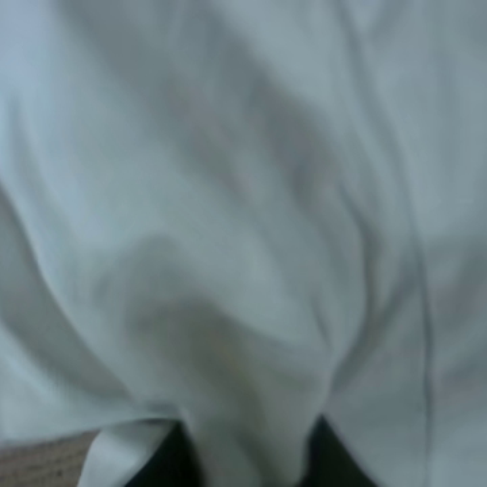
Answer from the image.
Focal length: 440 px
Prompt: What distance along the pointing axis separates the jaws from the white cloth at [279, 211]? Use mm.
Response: Along the gripper's pointing direction, the white cloth at [279, 211] lies ahead of the fingertips by 33 mm.

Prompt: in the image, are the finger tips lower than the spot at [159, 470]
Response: No.

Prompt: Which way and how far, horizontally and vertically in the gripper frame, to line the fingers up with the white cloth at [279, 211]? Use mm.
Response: To line the gripper up with the white cloth at [279, 211] in its own frame, it should move 7 mm to the right and 32 mm up.

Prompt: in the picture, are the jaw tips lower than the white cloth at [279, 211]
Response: Yes.

